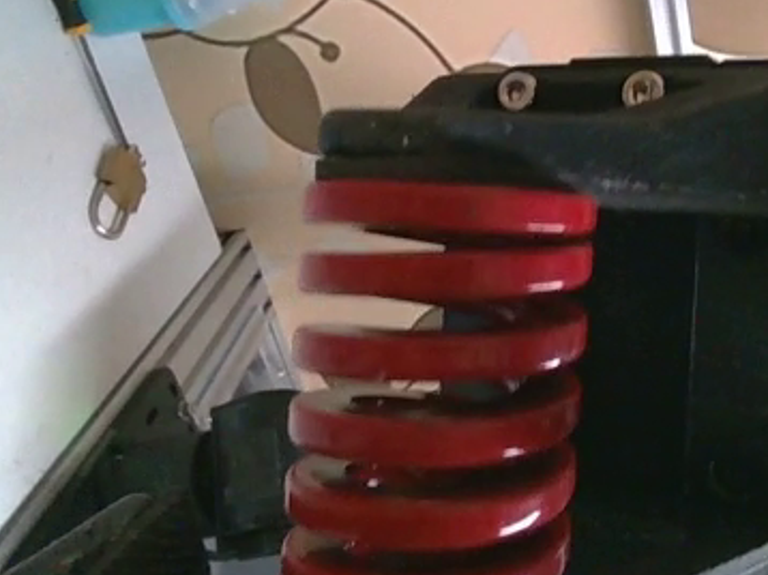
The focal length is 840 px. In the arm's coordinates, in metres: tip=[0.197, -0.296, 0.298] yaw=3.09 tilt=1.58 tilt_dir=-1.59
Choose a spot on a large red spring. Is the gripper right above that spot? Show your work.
Large red spring: at (430, 539)
Going straight down, the gripper lands at: (475, 548)
Gap right in the image ≈ -0.007 m
Gap up in the image ≈ -0.005 m
Image right, in the arm's axes = (cos(yaw), sin(yaw)) = (cos(3.09), sin(3.09)) = (-0.999, 0.052)
Image up, in the arm's axes = (-sin(yaw), cos(yaw)) = (-0.052, -0.999)
Move = gap right * image right + gap up * image up = -0.007 * (-0.999, 0.052) + (-0.005) * (-0.052, -0.999) = (0.007, 0.005) m
Target = tip + move = (0.197, -0.296) + (0.007, 0.005) = (0.204, -0.291) m
Distance to move = sqrt(0.007^2 + 0.005^2) = 0.009 m
Lined up (within 0.02 m)? 0.009 < 0.02, so yes
